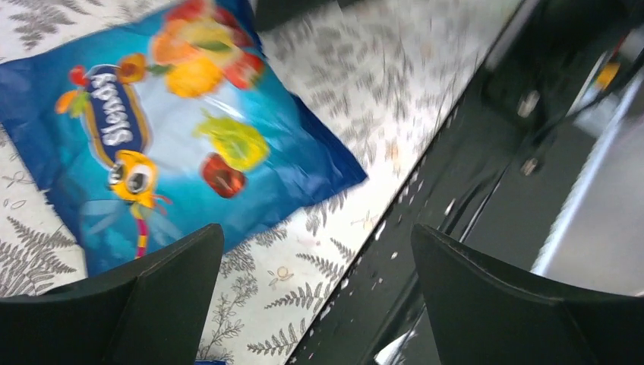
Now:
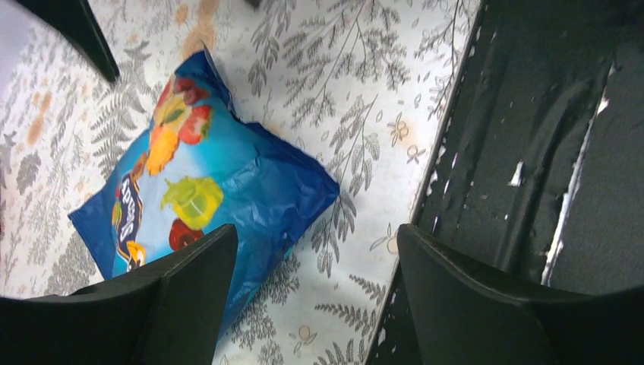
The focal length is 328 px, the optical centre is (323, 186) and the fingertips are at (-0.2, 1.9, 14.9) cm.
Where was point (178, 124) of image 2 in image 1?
[221, 58]
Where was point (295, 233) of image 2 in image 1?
[317, 199]
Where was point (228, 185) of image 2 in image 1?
[273, 141]
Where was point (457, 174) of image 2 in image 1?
[420, 193]
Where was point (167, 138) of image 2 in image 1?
[204, 65]
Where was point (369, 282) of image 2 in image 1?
[344, 246]
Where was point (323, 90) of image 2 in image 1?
[344, 90]
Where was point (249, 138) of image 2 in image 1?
[293, 107]
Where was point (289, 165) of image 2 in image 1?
[324, 145]
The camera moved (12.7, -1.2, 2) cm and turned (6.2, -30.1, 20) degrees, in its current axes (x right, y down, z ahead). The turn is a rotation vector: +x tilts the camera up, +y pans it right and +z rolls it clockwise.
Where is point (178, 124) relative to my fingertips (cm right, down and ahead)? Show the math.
Match in image 1: (221, 58)
Lens distortion: small
With the camera's turn undone = (221, 58) rotated by (-6.2, 30.1, -20) degrees = (366, 112)
Shift in x = 366 - 178 = 188 px
Pixels from centre = 366 - 323 = 43 px
Depth = (focal length × move right - pixels from centre × move ahead) / shift = (328 × 12.7 - 43 × 2) / 188 = (4165.6 - 86) / 188 = 4079.6 / 188 = 21.7 cm
Right of the camera = (x - centre x) × depth / focal length = (178 - 323) × 21.7 / 328 = -9.6 cm
Down from the camera = (y - centre y) × depth / focal length = (124 - 186) × 21.7 / 328 = -4.1 cm
From the fingertips = (right, down, depth) - fingertips = (-9.6, -4.1, 21.7) - (-0.2, 1.9, 14.9) = (-9.4, -6.0, 6.8) cm
If I closed now, would that point be between the fingertips? no
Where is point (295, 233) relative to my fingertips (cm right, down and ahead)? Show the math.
Match in image 1: (317, 199)
Lens distortion: small
With the camera's turn undone = (317, 199) rotated by (-6.2, 30.1, -20) degrees = (515, 207)
Shift in x = 515 - 295 = 220 px
Pixels from centre = 515 - 323 = 192 px
Depth = (focal length × move right - pixels from centre × move ahead) / shift = (328 × 12.7 - 192 × 2) / 220 = (4165.6 - 384) / 220 = 3781.6 / 220 = 17.2 cm
Right of the camera = (x - centre x) × depth / focal length = (295 - 323) × 17.2 / 328 = -1.5 cm
Down from the camera = (y - centre y) × depth / focal length = (233 - 186) × 17.2 / 328 = 2.5 cm
From the fingertips = (right, down, depth) - fingertips = (-1.5, 2.5, 17.2) - (-0.2, 1.9, 14.9) = (-1.3, 0.6, 2.3) cm
If I closed now, would that point be between the fingertips? no
